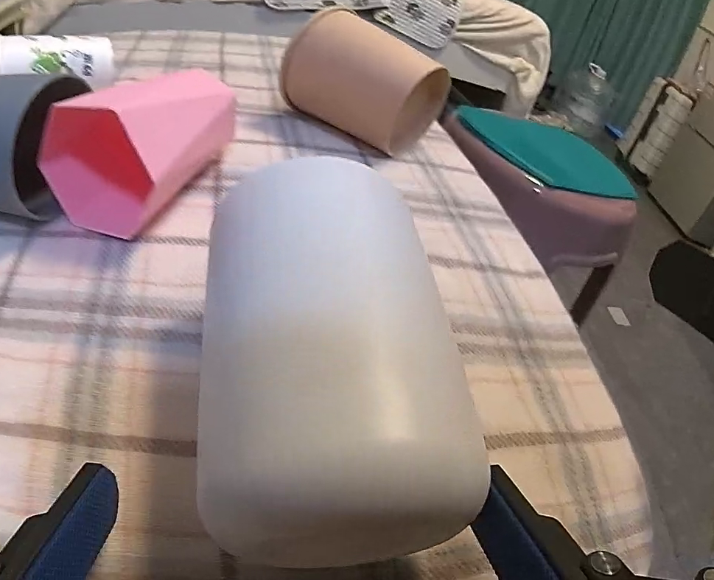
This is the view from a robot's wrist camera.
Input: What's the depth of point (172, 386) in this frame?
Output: 0.14 m
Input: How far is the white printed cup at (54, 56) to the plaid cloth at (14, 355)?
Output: 0.21 m
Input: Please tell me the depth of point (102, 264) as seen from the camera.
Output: 0.17 m
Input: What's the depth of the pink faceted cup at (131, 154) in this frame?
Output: 0.15 m
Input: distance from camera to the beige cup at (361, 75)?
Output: 0.26 m
